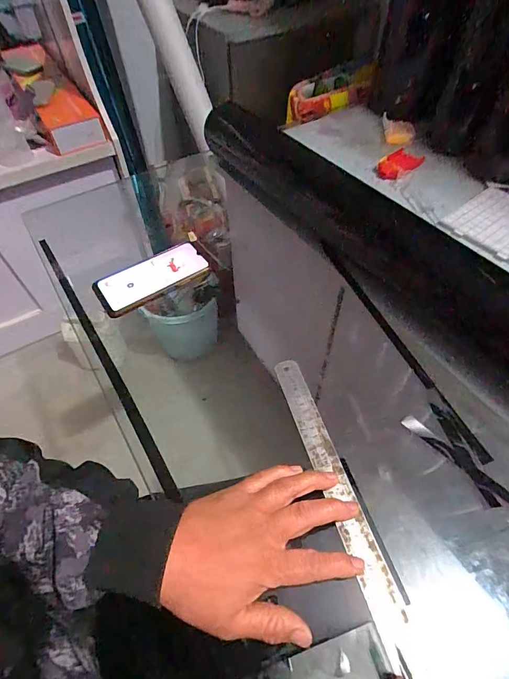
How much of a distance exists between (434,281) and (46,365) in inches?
51.98

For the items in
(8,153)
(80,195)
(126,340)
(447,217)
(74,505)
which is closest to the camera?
(74,505)

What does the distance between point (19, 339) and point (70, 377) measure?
23.1cm

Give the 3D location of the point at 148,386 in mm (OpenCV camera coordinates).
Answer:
(-395, 176, 1407)

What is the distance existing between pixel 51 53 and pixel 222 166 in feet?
3.094

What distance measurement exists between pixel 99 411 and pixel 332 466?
3.678ft

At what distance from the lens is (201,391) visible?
1.387 meters

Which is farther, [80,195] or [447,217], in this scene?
[80,195]

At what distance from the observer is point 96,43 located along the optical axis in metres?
1.034

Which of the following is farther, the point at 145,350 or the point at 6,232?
the point at 145,350

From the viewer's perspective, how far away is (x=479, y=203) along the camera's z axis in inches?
24.38

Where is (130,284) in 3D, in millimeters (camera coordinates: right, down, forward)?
(-178, -79, 542)

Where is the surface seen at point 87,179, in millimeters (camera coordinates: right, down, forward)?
(-476, -455, 1075)

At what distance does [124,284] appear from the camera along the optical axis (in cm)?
54.5

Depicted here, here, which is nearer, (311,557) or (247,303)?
(311,557)

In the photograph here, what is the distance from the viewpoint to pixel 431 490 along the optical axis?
37.4 cm

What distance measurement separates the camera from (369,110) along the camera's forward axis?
0.816m

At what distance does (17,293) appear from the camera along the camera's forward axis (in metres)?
1.280

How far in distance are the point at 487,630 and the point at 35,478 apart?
0.401m

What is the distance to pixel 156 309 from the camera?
1152 mm

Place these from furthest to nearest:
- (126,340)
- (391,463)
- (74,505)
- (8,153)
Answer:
(126,340) > (8,153) > (391,463) > (74,505)

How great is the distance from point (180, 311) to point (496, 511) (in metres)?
0.969

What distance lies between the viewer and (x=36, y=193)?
1.056m
